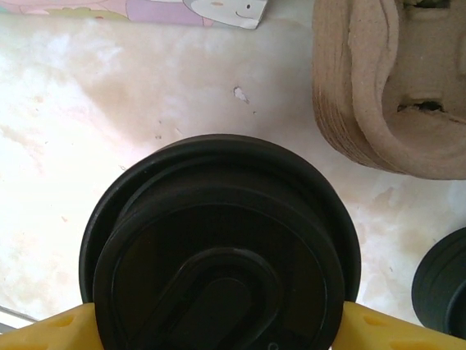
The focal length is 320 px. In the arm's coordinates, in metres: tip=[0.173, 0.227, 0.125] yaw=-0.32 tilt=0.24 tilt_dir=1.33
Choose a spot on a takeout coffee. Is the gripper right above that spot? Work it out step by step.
Takeout coffee: pixel (221, 271)
Where the gripper would land: (218, 322)
Gap right in the image: about 0.000 m
Gap up in the image: about 0.018 m
Image right, in the arm's axes = (cos(yaw), sin(yaw)) = (cos(-0.32), sin(-0.32)) = (0.949, -0.315)
Image up, in the arm's axes = (-sin(yaw), cos(yaw)) = (0.315, 0.949)
Move = gap right * image right + gap up * image up = 0.000 * (0.949, -0.315) + 0.018 * (0.315, 0.949) = (0.006, 0.017) m
New position = tip + move = (0.173, 0.227) + (0.006, 0.017) = (0.179, 0.244) m
Distance to move = sqrt(0.006^2 + 0.017^2) = 0.018 m
Lined up (within 0.02 m)? 0.018 < 0.02, so yes
